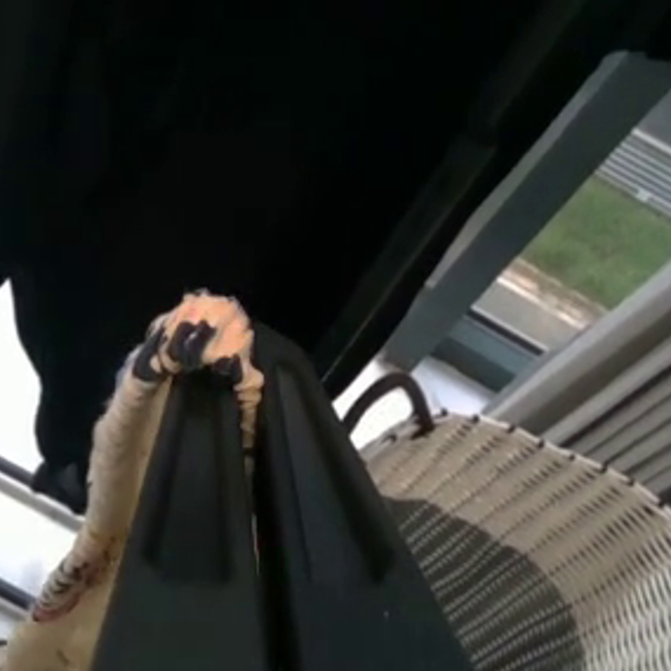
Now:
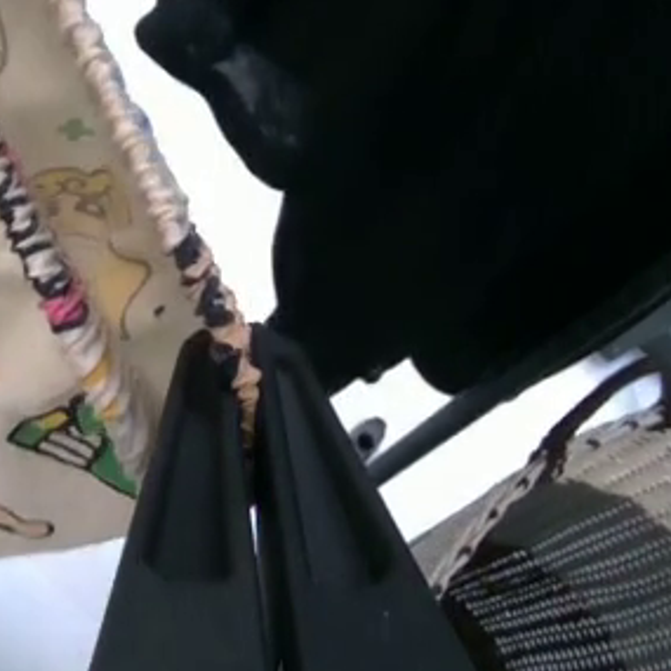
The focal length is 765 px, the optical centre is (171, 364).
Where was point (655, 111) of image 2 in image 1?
[293, 180]
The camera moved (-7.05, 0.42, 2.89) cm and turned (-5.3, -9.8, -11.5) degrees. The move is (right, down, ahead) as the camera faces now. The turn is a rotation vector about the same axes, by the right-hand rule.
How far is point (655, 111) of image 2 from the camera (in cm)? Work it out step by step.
In image 1: (293, 180)
Lens distortion: too large to triangulate
Estimated depth ≈ 34.7 cm
